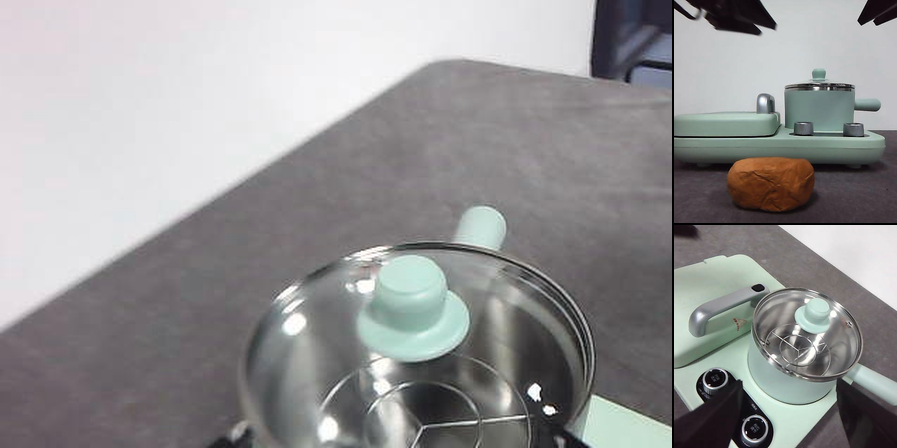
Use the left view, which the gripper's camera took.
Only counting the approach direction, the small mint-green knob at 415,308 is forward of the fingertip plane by 14 cm.
